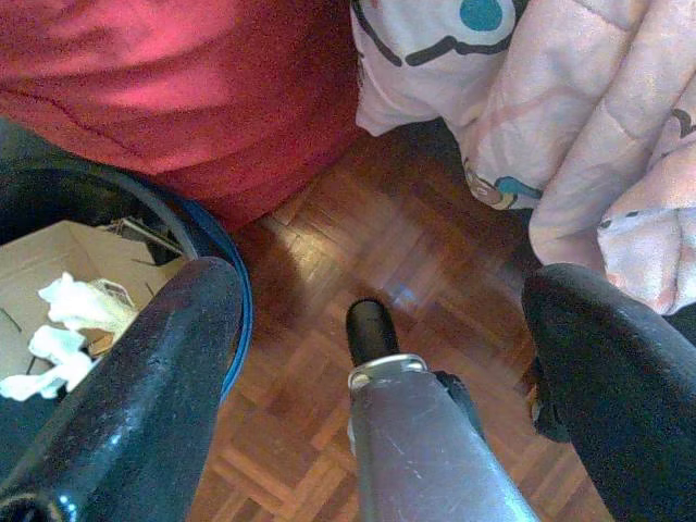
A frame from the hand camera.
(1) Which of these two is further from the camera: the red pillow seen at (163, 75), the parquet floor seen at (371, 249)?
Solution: the parquet floor
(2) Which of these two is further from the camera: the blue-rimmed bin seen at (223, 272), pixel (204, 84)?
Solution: pixel (204, 84)
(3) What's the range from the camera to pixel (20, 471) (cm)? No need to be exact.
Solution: about 5cm
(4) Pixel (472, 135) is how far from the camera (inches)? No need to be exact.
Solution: about 17in
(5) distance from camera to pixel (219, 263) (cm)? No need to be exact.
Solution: about 10cm
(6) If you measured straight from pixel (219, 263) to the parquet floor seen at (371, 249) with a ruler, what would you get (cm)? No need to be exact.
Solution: about 58cm
